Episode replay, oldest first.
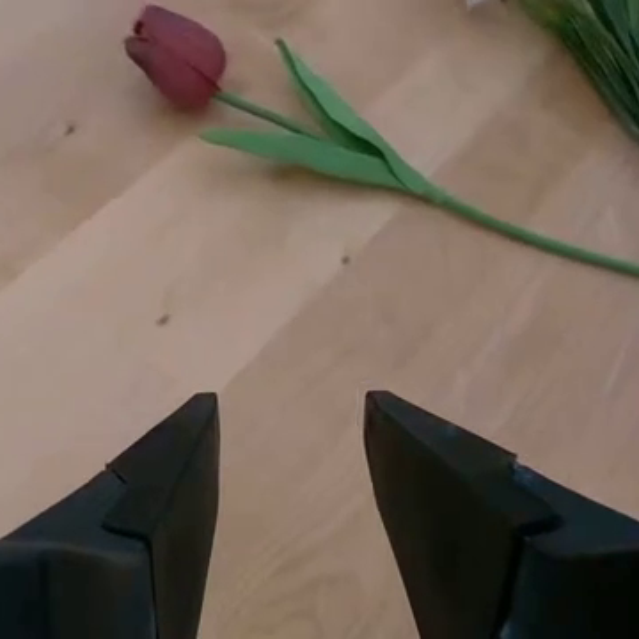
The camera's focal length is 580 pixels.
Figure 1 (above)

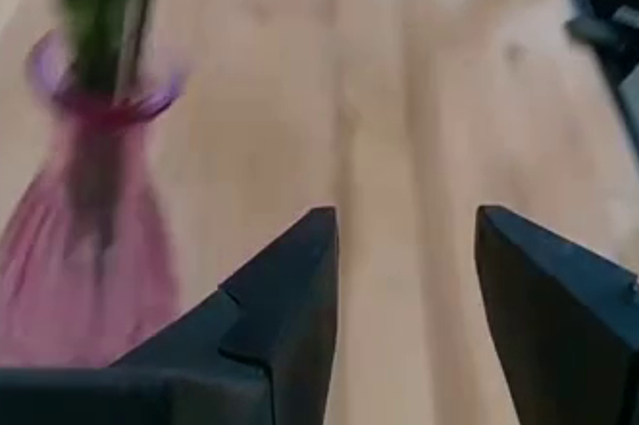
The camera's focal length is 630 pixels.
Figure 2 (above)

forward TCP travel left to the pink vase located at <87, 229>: 75 mm
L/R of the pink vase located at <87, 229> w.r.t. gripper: left
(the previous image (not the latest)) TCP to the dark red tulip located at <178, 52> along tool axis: 184 mm
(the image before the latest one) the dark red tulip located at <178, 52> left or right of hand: left
